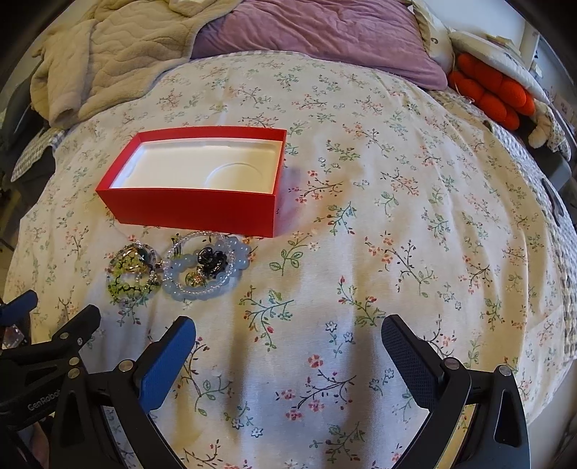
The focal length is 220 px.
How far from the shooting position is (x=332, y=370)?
0.489ft

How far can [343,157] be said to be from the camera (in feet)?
0.85

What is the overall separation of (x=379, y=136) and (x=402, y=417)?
35.3cm

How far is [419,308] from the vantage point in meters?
0.17

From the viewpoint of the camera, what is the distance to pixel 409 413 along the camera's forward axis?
0.416ft

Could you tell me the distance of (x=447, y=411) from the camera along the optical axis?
0.132 ft

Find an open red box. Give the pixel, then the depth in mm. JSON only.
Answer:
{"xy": [194, 205], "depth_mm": 167}

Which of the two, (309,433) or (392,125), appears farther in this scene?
(392,125)

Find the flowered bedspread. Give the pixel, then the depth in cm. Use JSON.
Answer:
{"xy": [360, 201], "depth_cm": 22.0}

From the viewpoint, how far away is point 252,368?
0.473 ft

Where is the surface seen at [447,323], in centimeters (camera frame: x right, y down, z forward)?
(14.9, 6.6, 16.4)

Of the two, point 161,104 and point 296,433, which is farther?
point 161,104

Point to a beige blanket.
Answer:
(108, 54)

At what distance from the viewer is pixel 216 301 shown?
0.566ft

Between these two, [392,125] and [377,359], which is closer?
[377,359]

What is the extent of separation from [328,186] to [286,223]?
2.73 inches

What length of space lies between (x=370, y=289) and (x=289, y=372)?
0.10 m

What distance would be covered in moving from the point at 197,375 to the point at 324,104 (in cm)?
40.9

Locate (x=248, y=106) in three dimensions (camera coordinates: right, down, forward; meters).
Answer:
(-0.066, -0.238, 0.300)

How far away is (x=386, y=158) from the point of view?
0.27 metres
